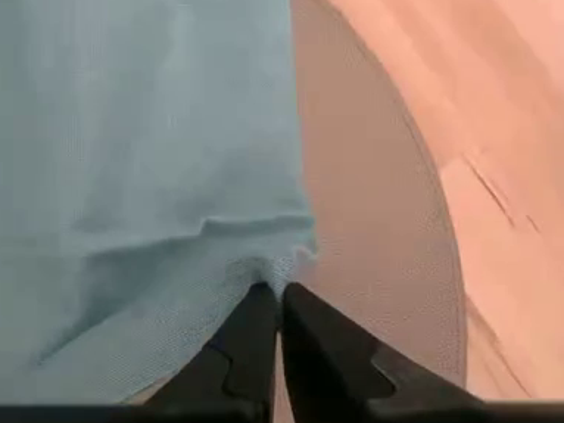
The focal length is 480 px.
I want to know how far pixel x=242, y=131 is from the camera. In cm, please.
19.2
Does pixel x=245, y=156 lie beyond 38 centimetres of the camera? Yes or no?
No.
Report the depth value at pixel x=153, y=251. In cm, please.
17.8
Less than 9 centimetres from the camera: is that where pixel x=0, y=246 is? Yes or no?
No.
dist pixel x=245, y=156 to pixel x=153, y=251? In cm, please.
5.2
